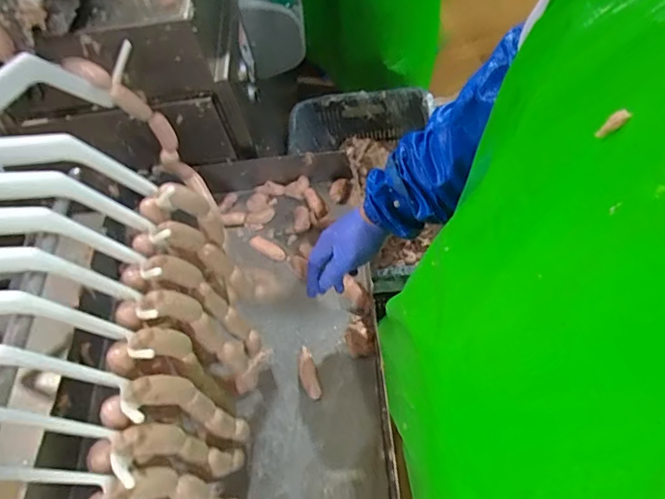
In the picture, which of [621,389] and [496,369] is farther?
[496,369]

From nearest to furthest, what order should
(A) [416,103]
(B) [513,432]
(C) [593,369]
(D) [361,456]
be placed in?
(C) [593,369] < (B) [513,432] < (D) [361,456] < (A) [416,103]

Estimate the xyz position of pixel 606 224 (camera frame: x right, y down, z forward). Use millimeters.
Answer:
(109, -10, 188)

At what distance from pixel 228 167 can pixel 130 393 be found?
51.2 cm

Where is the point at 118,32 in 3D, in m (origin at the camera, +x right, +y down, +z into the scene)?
(-0.277, -0.285, 0.663)

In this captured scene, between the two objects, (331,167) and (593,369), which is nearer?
(593,369)

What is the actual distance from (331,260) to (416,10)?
0.892 m

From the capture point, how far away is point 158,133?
656 millimetres

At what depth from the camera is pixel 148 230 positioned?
0.512 m

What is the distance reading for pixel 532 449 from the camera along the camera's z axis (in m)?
0.232

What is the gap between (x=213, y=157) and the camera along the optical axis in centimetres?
84.8

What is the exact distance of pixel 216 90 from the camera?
0.747 meters

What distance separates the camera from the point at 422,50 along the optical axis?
1.304 meters

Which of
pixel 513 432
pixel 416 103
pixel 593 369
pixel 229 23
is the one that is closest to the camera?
pixel 593 369

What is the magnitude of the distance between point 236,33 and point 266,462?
25.59 inches

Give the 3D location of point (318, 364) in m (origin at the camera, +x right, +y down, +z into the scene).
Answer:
(-0.018, 0.166, 0.737)

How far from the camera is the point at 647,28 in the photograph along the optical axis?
183 millimetres

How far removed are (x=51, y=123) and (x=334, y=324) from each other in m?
0.518

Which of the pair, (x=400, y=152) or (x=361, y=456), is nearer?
(x=400, y=152)

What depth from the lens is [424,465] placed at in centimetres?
36.8

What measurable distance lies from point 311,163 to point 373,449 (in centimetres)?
46.7

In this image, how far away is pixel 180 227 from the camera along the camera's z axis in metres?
0.514

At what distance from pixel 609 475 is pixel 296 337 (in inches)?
23.27
